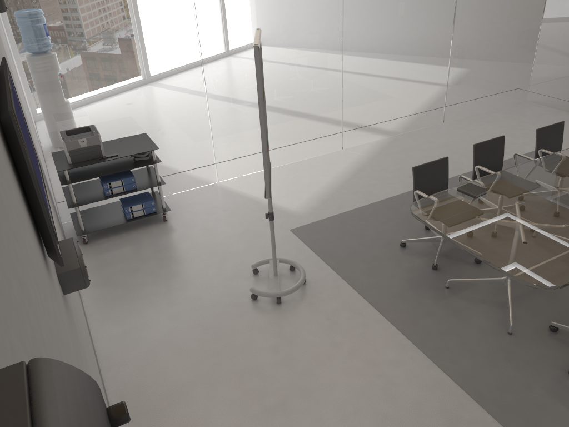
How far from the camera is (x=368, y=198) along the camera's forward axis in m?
5.65

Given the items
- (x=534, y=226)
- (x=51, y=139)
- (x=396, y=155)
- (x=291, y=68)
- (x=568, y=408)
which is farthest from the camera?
(x=396, y=155)

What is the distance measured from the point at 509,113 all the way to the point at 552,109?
0.72 meters

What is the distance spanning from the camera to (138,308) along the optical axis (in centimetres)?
416

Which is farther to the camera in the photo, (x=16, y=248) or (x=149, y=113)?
(x=149, y=113)

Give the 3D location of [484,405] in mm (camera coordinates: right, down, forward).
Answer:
(1276, 1219, 3138)

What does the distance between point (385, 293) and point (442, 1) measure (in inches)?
180

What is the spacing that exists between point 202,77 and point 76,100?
1.36 metres

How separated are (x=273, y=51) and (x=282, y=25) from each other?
1.02 feet

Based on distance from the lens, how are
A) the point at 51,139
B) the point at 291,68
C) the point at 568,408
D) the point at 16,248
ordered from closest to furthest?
the point at 16,248 < the point at 568,408 < the point at 51,139 < the point at 291,68

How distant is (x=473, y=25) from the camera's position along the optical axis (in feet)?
23.4

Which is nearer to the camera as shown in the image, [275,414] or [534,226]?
[275,414]

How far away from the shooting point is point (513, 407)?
10.2 ft

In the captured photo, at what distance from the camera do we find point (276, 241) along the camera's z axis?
4.96m

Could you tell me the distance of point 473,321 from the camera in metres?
3.81

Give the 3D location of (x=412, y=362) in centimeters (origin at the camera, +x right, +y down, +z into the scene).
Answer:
(90, 105, 348)

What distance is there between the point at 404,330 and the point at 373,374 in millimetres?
513

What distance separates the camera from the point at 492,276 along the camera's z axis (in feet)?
14.0

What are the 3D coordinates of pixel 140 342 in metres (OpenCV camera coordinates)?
(-1.11, 1.00, 3.80)

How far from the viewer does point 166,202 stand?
19.2ft

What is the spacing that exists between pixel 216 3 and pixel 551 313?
4.40m

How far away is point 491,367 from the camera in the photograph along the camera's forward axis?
11.2 ft
